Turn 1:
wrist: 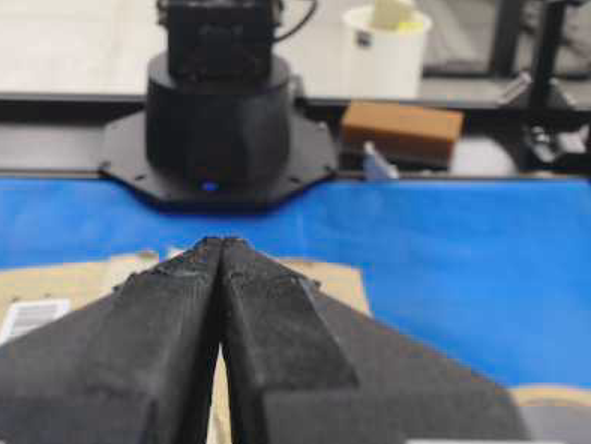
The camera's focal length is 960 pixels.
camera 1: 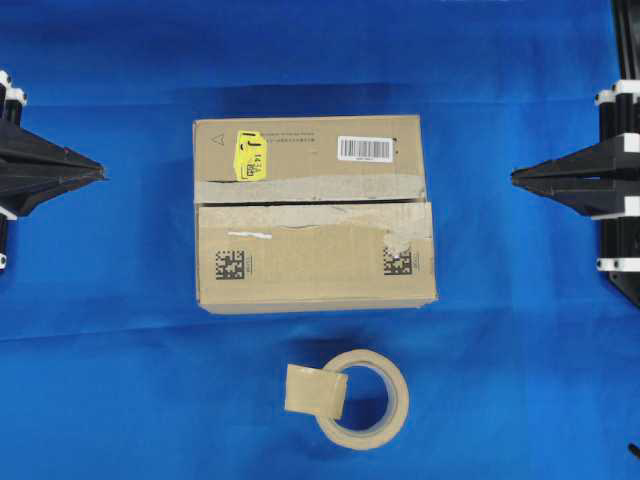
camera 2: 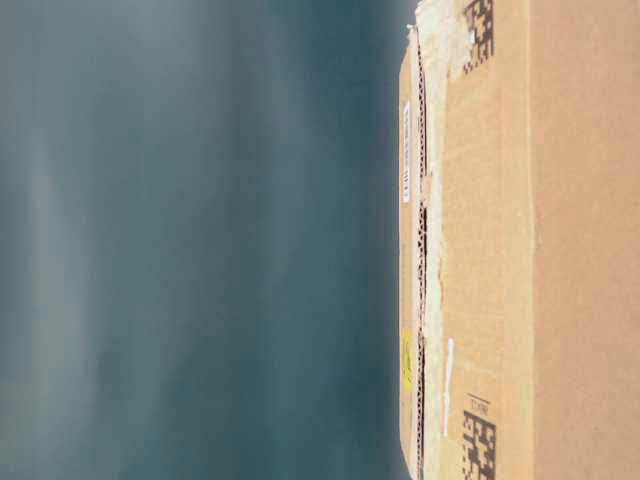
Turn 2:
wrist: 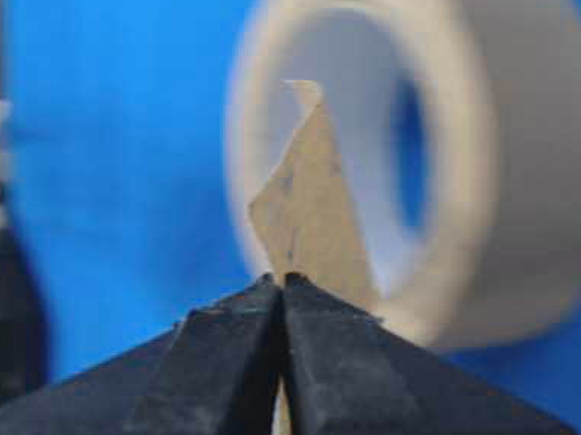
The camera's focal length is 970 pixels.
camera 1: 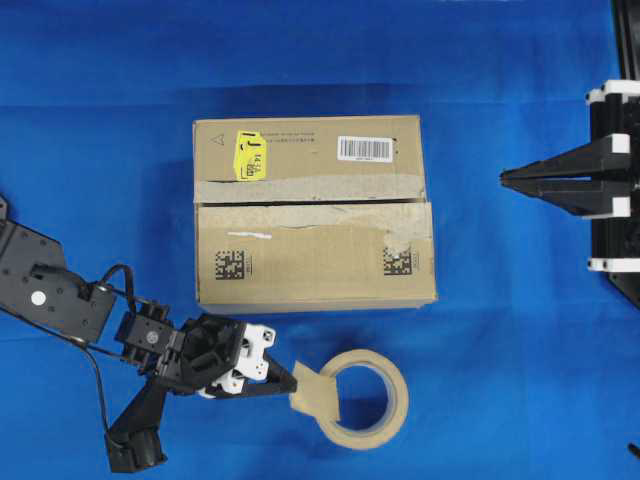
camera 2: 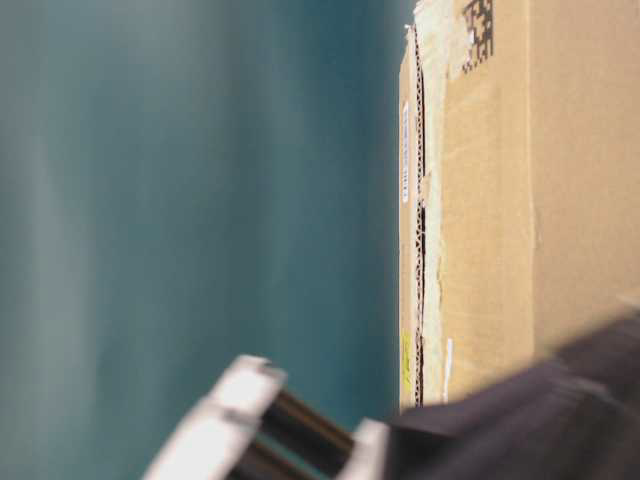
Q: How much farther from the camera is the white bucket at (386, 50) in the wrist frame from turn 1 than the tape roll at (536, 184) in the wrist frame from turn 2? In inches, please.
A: 93.0 in
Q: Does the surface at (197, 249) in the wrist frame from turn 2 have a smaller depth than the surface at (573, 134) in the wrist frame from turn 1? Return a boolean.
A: true
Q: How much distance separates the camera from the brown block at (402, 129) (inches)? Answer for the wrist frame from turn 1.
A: roughly 33.7 in
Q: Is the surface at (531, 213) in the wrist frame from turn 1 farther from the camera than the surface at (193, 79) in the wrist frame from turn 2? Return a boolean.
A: true
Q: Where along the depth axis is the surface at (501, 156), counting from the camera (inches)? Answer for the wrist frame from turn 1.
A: roughly 34.7 in
